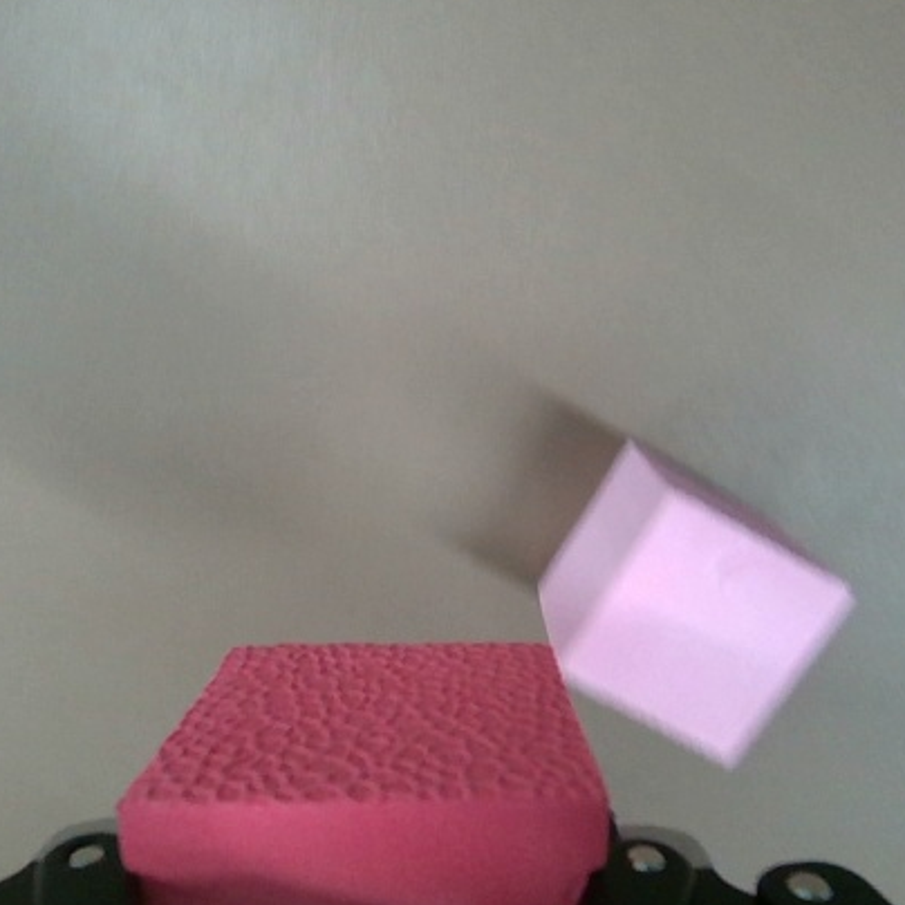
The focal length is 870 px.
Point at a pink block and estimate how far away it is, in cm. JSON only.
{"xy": [686, 614], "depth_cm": 24.2}
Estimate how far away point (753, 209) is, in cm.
27.0
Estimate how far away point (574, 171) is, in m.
0.27
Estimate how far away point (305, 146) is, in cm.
26.8
